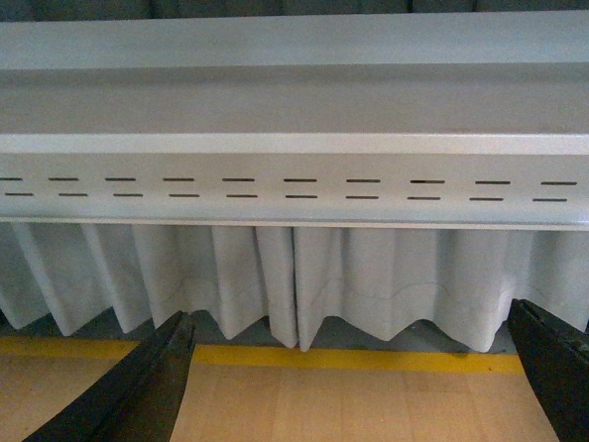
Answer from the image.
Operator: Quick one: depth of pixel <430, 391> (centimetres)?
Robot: It's 73.3 centimetres away.
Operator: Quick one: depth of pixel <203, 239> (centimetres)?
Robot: Close to 77.0 centimetres.
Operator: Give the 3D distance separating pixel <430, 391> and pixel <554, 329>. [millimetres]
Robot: That's roughly 746 millimetres.
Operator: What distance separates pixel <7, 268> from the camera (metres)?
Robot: 0.825 metres from the camera.
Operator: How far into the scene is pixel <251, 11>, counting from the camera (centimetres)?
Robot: Pixel <251, 11> sits about 50.5 centimetres away.
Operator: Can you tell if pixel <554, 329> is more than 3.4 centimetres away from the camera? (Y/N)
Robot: Y
